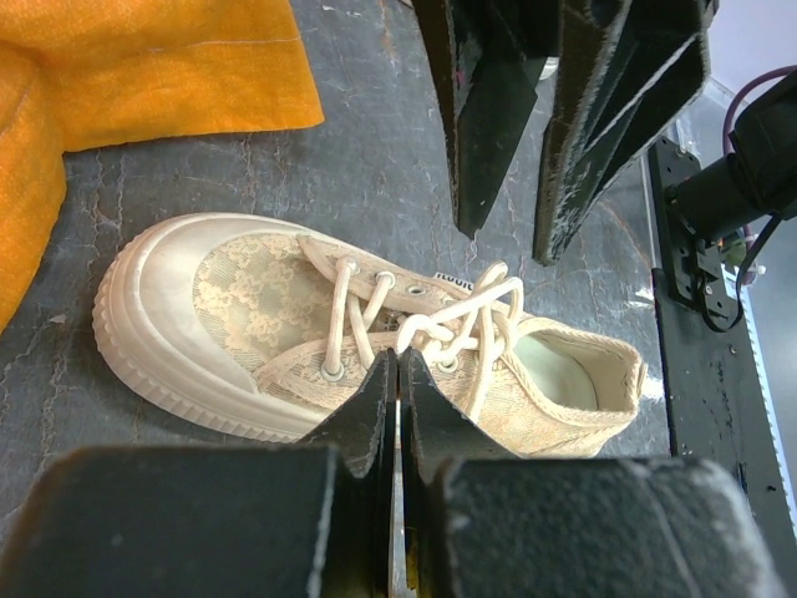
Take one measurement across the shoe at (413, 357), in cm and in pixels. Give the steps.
Real span ≈ 22.7 cm
Edges: (98, 296), (637, 401)
Span in pixels = √((637 - 98)² + (401 - 296)²) = 549 px
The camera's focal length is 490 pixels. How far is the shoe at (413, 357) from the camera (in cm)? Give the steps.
Depth = focal length · real span / span in pixels = 490 · 22.7 / 549 = 20.3 cm
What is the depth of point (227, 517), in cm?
3.1
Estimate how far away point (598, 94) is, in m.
0.14
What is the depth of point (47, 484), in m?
0.03
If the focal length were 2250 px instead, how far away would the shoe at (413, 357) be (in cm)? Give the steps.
Depth = focal length · real span / span in pixels = 2250 · 22.7 / 549 = 93.0 cm
